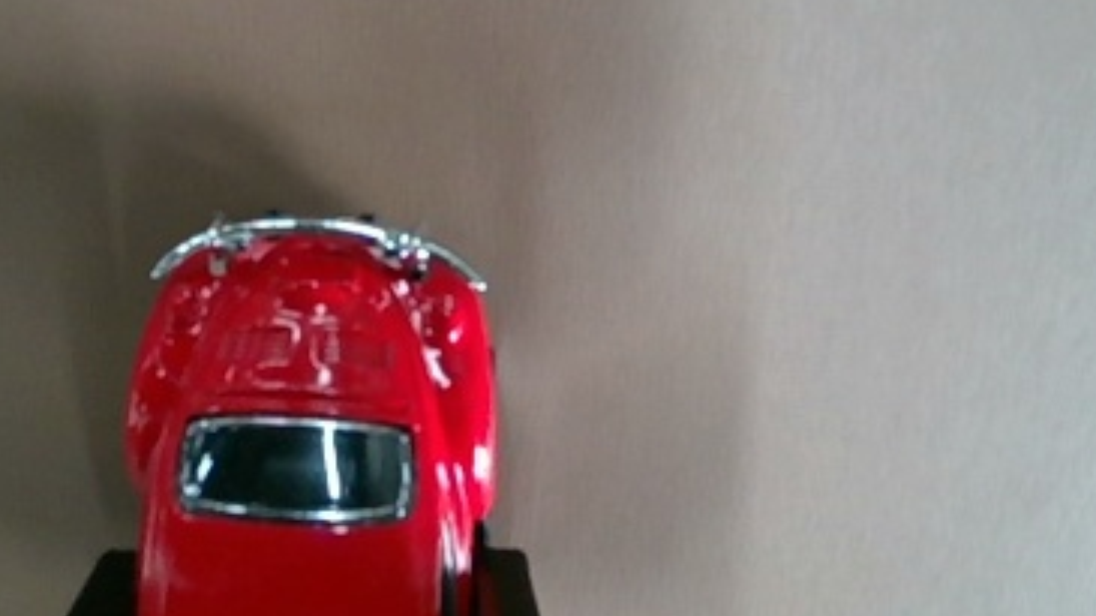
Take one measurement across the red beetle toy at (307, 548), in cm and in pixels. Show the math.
Actual span ≈ 3.7 cm
Opposite edges: (139, 548), (472, 548)
Span in pixels = 472 - 139 = 333 px
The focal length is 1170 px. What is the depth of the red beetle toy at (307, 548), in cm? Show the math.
Depth = focal length · actual span / span in pixels = 1170 · 3.7 / 333 = 13.0 cm
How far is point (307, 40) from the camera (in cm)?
14.3
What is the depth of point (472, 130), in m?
0.14
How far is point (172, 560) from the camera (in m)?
0.12
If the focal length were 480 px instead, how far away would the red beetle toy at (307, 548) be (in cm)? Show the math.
Depth = focal length · actual span / span in pixels = 480 · 3.7 / 333 = 5.3 cm
